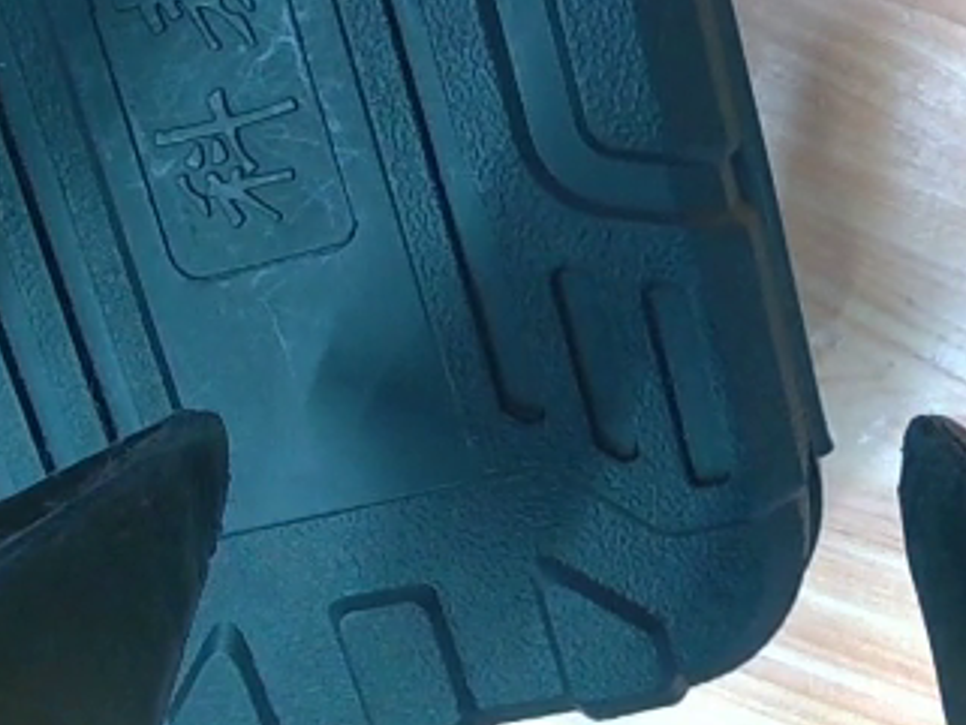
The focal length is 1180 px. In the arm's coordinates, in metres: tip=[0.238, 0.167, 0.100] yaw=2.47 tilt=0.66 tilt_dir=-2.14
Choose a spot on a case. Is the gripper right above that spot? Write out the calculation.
Case: pixel (254, 31)
Spot straight below the gripper: (565, 425)
Gap right in the image ≈ -0.041 m
Gap up in the image ≈ 0.052 m
Image right, in the arm's axes = (cos(yaw), sin(yaw)) = (cos(2.47), sin(2.47)) = (-0.783, 0.622)
Image up, in the arm's axes = (-sin(yaw), cos(yaw)) = (-0.622, -0.783)
Move = gap right · image right + gap up · image up = -0.041 · (-0.783, 0.622) + 0.052 · (-0.622, -0.783) = (0.000, -0.066) m
New position = tip + move = (0.238, 0.167) + (0.000, -0.066) = (0.238, 0.101) m
Distance to move = √(0.000² + (-0.066)²) = 0.066 m
Lined up (within 0.02 m)? 0.066 ≥ 0.02, so no
